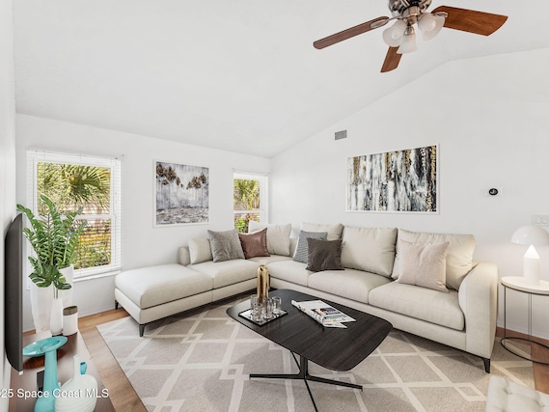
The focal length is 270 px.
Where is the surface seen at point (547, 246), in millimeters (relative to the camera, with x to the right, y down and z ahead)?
(2725, 404, 2532)

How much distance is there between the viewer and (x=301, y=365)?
2027mm

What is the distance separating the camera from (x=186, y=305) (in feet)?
10.2

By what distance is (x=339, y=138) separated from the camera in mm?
4264

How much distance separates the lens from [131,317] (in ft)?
10.7

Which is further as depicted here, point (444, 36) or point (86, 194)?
point (86, 194)

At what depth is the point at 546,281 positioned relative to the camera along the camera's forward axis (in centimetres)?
254

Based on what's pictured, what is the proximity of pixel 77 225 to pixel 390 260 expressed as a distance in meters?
3.84

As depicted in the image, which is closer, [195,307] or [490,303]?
[490,303]

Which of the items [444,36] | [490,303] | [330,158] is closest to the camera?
[490,303]

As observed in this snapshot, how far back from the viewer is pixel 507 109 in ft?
9.12

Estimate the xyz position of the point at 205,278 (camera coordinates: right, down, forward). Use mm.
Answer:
(-824, 879, 3281)

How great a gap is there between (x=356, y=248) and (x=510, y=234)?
5.42 ft

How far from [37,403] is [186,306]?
1.86 metres

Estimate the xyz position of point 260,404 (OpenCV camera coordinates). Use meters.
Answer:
(-0.09, 1.38, 1.85)

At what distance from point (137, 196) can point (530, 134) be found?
471cm

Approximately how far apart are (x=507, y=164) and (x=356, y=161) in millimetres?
1801

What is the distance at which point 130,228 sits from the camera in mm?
3681

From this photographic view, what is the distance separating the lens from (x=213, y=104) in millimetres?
3362

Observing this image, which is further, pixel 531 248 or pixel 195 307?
pixel 195 307

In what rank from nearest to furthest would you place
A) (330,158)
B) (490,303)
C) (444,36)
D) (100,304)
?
(490,303), (444,36), (100,304), (330,158)

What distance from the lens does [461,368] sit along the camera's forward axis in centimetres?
218

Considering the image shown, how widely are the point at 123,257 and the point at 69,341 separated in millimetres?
1755
